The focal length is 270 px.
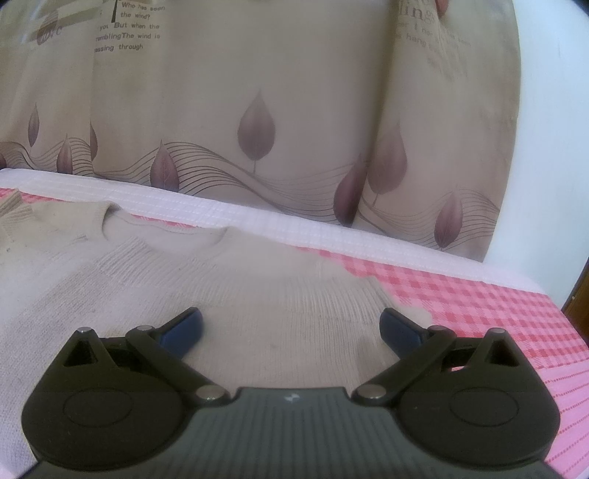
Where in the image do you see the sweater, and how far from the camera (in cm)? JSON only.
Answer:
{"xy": [258, 295], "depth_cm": 20.3}

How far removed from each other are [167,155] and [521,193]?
588 millimetres

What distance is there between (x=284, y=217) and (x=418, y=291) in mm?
199

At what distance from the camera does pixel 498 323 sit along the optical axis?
0.24 meters

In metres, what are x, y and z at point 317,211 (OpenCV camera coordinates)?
(0.034, -0.048, 0.399)

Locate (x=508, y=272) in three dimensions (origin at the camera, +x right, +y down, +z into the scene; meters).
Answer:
(0.375, 0.050, 0.376)

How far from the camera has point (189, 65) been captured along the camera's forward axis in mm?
314

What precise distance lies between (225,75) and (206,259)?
261 mm

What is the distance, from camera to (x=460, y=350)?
0.07 metres

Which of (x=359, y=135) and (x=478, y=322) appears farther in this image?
(x=359, y=135)

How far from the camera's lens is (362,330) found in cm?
18.5

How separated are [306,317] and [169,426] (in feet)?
0.50

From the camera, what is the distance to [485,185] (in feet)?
1.14

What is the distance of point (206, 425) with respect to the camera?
4.6cm

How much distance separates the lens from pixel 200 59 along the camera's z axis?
0.31 m

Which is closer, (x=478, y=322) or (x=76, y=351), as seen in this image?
(x=76, y=351)

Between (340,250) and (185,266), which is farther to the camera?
(340,250)

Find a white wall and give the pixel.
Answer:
[545,147]

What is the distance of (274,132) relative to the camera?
357 millimetres
